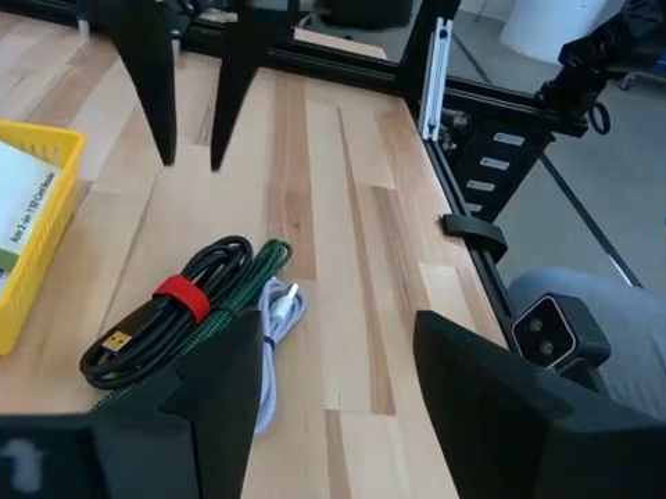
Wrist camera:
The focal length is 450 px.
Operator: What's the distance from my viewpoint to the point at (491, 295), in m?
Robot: Close to 0.372 m.
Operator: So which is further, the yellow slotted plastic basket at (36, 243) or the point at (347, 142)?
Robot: The point at (347, 142) is more distant.
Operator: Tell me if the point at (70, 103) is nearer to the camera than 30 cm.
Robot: no
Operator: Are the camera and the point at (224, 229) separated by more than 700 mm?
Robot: no
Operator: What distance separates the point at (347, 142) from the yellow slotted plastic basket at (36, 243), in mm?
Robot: 340 mm
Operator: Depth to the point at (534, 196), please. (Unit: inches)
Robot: It's 89.4 in away.
